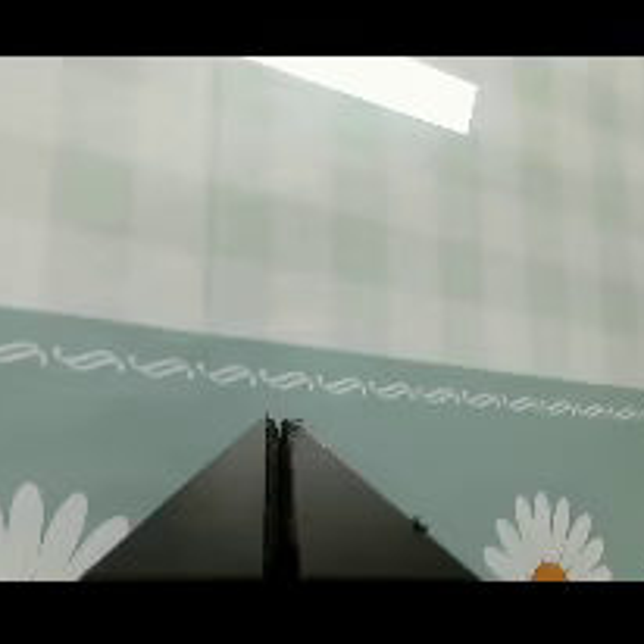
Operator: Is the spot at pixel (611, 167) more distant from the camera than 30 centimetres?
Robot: Yes.
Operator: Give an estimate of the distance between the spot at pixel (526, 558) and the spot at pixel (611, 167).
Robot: Roughly 30.3 centimetres.
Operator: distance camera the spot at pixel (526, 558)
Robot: Roughly 45.8 centimetres.
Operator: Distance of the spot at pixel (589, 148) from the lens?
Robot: Roughly 56.8 centimetres.
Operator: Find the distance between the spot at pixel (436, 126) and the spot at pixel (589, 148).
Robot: Roughly 15.4 centimetres.
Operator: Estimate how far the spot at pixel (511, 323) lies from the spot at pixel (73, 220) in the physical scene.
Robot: Roughly 28.5 centimetres.
